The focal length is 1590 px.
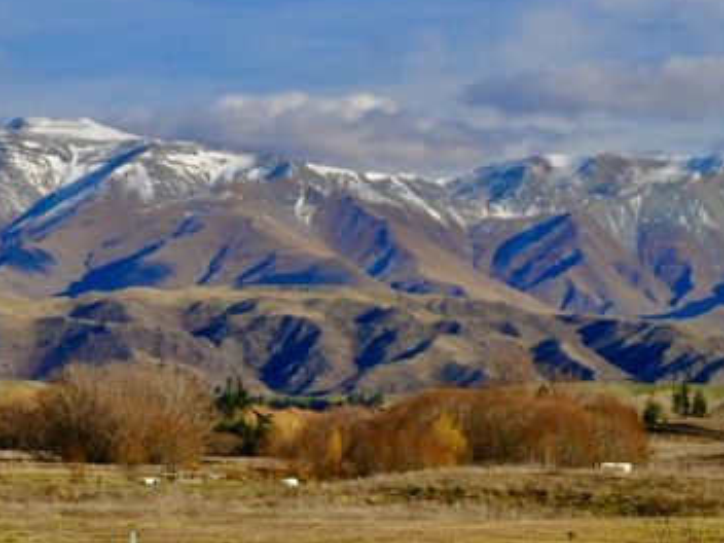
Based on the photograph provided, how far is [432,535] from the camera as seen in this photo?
6547cm

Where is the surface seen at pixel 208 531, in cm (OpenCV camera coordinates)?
(-640, 1087, 6602)

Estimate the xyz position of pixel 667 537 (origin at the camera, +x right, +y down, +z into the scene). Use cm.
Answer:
(1255, 1095, 6486)

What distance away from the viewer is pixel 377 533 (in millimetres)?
66356

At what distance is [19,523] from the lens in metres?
67.4

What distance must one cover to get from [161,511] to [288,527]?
10.3 metres

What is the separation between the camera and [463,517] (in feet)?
260

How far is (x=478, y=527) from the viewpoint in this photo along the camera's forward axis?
236 feet

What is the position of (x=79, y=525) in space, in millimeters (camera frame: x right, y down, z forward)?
(-12044, 10828, 67364)

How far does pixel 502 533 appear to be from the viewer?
67.4 metres

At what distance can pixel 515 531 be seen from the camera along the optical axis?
68.7 metres

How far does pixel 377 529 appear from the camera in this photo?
68977 millimetres

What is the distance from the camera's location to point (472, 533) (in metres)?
67.0

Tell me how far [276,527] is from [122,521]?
23.3 ft
